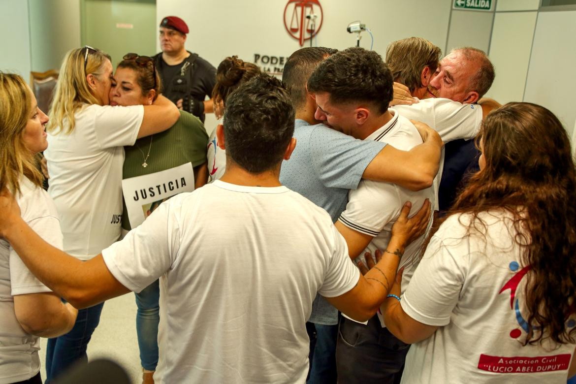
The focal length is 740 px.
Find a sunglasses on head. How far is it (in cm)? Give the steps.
Position in the image: (142, 62)
Edge pixels: (126, 53), (155, 72)
Apparent size = sqrt((155 - 126)^2 + (72 - 53)^2) = 35 px
Real size ≈ 12.8 cm
Depth = focal length * real size / apparent size = 740 * 12.8 / 35 = 270.6 cm
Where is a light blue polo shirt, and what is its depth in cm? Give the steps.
Position in the image: (326, 179)
Edge pixels: (321, 323), (328, 128)
Apparent size = sqrt((328 - 321)^2 + (323 - 128)^2) = 195 px
Real size ≈ 56.3 cm
Depth = focal length * real size / apparent size = 740 * 56.3 / 195 = 213.7 cm
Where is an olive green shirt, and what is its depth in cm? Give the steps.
Position in the image: (166, 150)
Edge pixels: (122, 199), (203, 124)
Apparent size = sqrt((203 - 122)^2 + (199 - 124)^2) = 110 px
Real size ≈ 40.4 cm
Depth = focal length * real size / apparent size = 740 * 40.4 / 110 = 271.8 cm
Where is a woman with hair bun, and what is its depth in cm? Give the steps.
Position in the image: (219, 96)
Edge pixels: (210, 179), (237, 56)
Apparent size = sqrt((237 - 210)^2 + (179 - 56)^2) = 126 px
Real size ≈ 44.9 cm
Depth = focal length * real size / apparent size = 740 * 44.9 / 126 = 263.7 cm
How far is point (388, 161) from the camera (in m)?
2.049
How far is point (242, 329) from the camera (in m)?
1.826
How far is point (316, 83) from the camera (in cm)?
210.3
